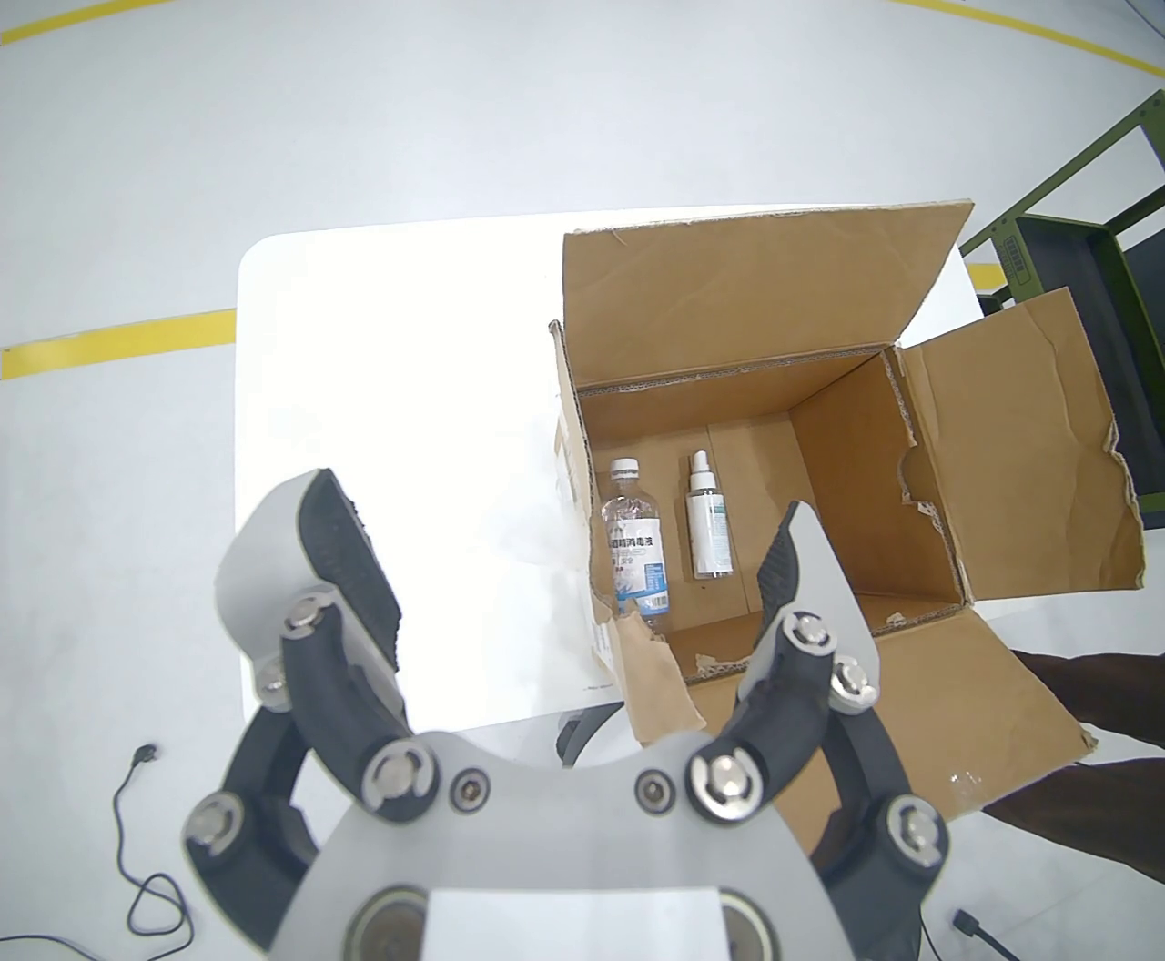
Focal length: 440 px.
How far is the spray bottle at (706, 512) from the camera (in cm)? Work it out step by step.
True span ≈ 14.0 cm
Opposite edges: (700, 450), (714, 578)
Span in the image = √((714 − 700)² + (578 − 450)²) = 129 px
Depth = focal length × true span / span in the image = 440 × 14.0 / 129 = 47.8 cm
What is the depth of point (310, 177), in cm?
123.2
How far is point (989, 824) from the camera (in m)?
1.038
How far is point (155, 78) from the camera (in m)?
1.257
